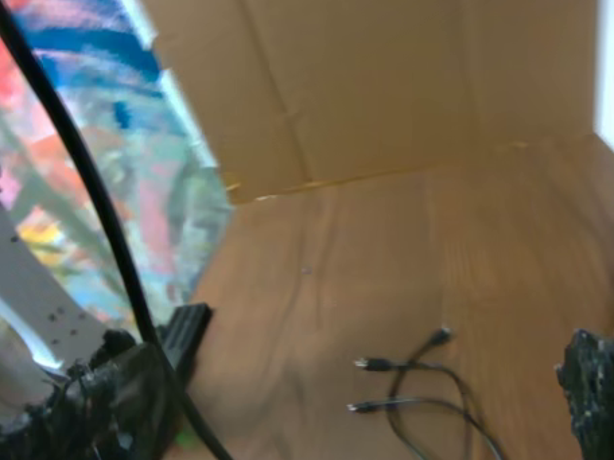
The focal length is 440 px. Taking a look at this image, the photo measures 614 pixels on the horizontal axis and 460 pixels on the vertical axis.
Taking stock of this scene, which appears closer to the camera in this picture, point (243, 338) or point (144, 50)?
point (243, 338)

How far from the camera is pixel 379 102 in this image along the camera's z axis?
86.9 cm

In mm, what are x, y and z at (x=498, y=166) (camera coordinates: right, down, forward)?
(389, -130, 849)

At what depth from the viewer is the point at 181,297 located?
1.317 metres

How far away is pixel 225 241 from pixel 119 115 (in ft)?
1.223

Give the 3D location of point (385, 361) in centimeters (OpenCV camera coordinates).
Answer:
(10.5, 17.3, 57.1)

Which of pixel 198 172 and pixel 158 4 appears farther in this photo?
pixel 198 172

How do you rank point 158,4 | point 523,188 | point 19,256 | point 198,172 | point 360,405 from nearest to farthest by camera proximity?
point 19,256, point 360,405, point 523,188, point 158,4, point 198,172

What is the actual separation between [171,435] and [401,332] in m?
0.333

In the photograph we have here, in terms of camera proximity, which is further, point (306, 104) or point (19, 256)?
point (306, 104)

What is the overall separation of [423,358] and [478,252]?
215 millimetres

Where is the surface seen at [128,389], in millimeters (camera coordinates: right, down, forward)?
(-31, 28, 79)

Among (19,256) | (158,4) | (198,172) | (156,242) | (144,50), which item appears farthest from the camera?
(156,242)

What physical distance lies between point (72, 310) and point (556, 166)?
0.812 metres

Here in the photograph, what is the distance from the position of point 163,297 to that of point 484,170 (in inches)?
37.93

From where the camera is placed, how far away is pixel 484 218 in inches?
28.89

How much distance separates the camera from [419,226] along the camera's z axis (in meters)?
0.776

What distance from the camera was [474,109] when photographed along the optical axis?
0.842m

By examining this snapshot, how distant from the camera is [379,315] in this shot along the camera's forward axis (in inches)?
25.14

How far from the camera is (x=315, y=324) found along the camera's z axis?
66.7cm

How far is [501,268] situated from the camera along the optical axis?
628mm

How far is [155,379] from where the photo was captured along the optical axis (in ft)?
0.291

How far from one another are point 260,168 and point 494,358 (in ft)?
2.183
